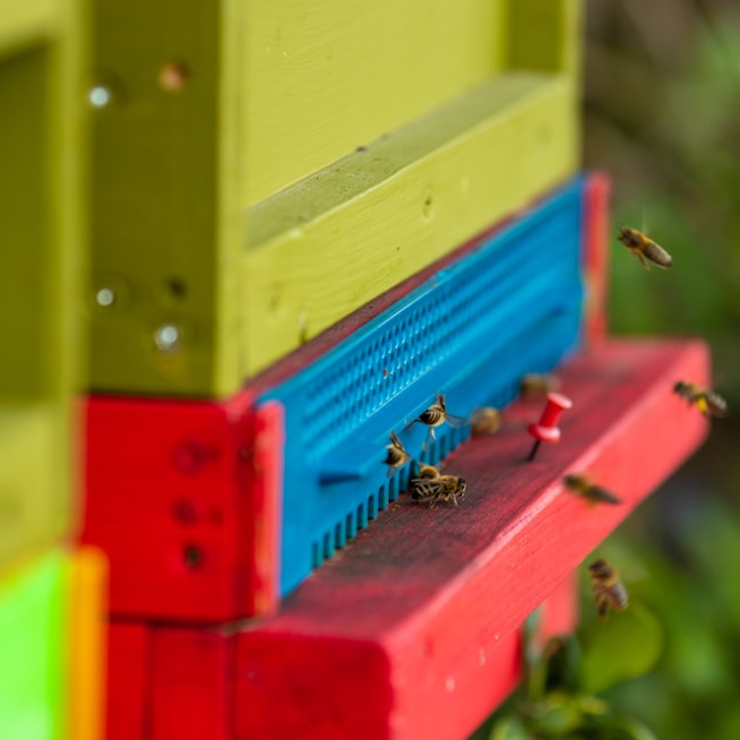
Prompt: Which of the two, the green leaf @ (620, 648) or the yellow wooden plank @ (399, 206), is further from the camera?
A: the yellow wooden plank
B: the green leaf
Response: B: the green leaf

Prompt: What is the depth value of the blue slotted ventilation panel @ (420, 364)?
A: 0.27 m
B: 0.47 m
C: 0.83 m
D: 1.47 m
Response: C: 0.83 m

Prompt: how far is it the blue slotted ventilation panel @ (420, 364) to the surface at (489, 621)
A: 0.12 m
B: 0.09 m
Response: B: 0.09 m

